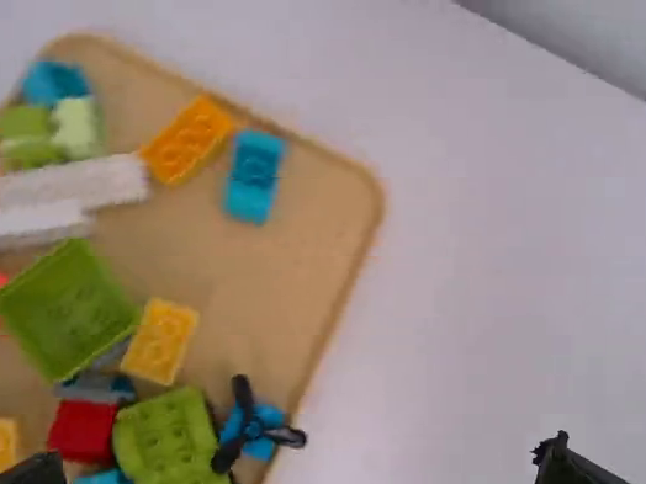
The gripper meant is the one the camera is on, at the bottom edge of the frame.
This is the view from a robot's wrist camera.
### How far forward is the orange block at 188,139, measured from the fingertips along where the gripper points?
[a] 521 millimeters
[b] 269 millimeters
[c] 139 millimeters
[b]

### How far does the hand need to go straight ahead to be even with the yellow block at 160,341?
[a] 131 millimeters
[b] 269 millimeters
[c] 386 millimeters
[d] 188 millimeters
[d]

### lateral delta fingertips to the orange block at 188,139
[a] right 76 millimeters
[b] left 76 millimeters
[b]

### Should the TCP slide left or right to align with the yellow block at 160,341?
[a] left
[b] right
[a]

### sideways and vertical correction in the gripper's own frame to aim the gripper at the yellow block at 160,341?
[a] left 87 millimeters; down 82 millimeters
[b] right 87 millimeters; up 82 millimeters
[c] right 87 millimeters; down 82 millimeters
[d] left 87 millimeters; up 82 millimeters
[a]

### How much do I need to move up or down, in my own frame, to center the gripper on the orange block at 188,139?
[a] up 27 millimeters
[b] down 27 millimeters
[a]

